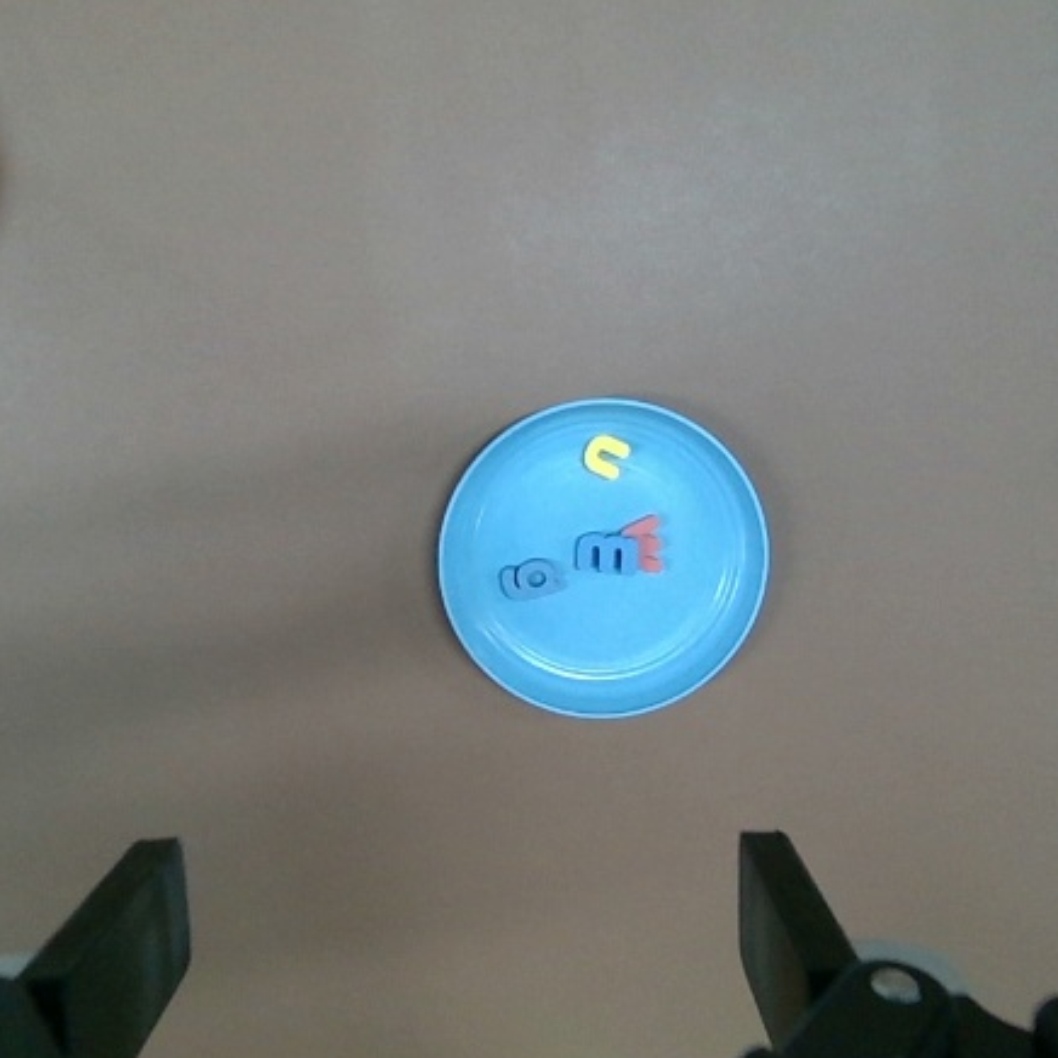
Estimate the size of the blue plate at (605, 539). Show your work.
True size ≈ 19.7 cm
Edge pixels: (440, 558), (768, 558)
Apparent size = 768 − 440 = 328 px
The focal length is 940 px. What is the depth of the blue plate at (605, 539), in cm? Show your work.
Distance = focal length × true size ÷ apparent size = 940 × 19.7 ÷ 328 = 56.5 cm
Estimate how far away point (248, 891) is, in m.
0.630
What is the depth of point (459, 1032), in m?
0.652
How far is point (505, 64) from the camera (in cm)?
53.3
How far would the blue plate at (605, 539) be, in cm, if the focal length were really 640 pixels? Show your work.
Distance = focal length × true size ÷ apparent size = 640 × 19.7 ÷ 328 = 38.4 cm
